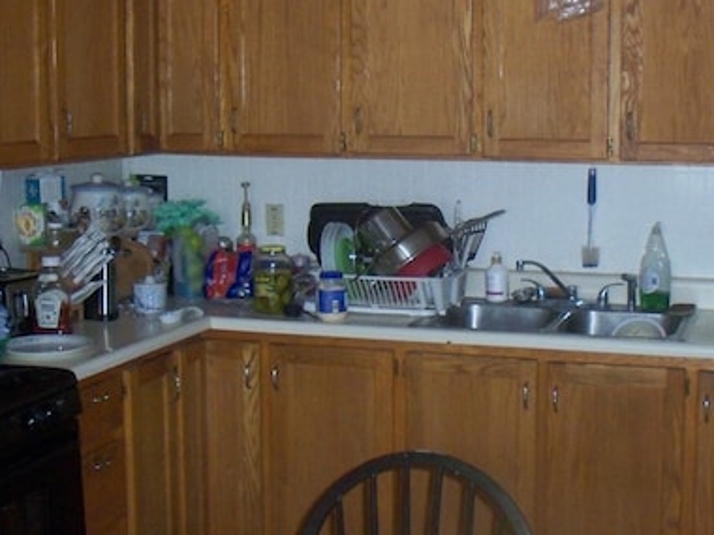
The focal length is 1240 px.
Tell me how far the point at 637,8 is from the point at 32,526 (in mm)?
2246

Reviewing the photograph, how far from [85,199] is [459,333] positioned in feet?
4.44

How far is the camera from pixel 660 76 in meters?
3.71

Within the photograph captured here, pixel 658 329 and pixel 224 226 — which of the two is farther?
pixel 224 226

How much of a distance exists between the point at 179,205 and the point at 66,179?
414 mm

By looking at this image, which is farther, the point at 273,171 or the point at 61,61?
the point at 273,171

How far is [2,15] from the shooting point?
3436 millimetres

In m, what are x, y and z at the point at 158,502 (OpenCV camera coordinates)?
(-0.60, 0.71, 3.85)

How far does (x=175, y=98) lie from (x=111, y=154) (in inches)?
13.7

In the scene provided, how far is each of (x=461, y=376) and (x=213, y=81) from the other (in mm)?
1319

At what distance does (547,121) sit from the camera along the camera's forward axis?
3.83 metres

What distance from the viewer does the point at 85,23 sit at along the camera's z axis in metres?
3.84

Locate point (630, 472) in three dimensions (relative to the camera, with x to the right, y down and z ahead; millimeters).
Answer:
(797, 597, 3596)

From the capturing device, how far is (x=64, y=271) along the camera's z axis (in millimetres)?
3772

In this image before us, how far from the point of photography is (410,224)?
411 centimetres

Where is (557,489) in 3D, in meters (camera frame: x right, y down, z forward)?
(0.59, 0.66, 3.68)

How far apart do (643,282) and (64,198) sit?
1.93m

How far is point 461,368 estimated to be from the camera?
3.72 meters

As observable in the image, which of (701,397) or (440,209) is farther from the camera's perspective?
(440,209)

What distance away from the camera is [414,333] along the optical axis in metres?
3.73

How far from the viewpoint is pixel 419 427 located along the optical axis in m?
3.79
